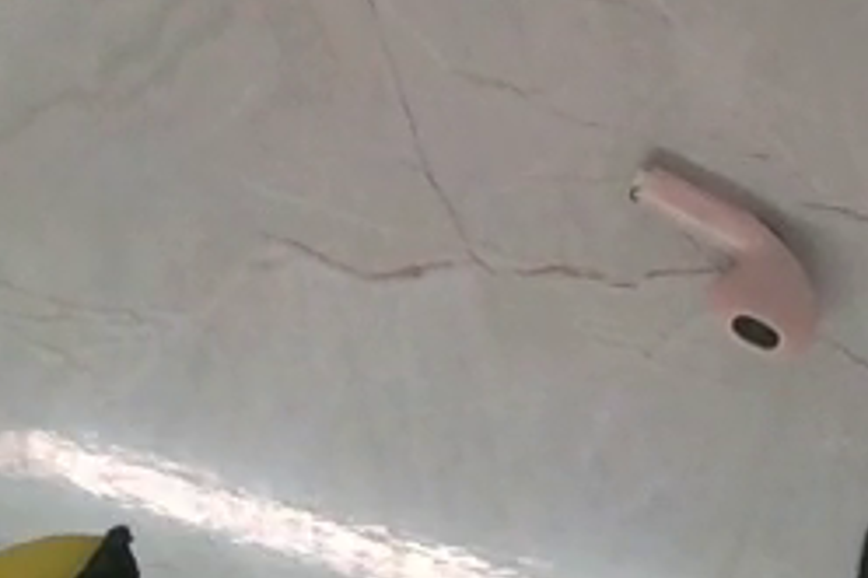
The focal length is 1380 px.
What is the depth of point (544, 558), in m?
0.21
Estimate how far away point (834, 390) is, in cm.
19.5
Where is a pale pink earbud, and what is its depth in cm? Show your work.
Pixel: (764, 299)
Endpoints: (679, 176), (800, 347)
Span in the image = √((800 - 679)² + (347 - 176)²) = 209 px
Actual span ≈ 2.9 cm
Depth = focal length × actual span / span in the image = 1380 × 2.9 / 209 = 19.1 cm
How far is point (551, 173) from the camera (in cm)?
20.2
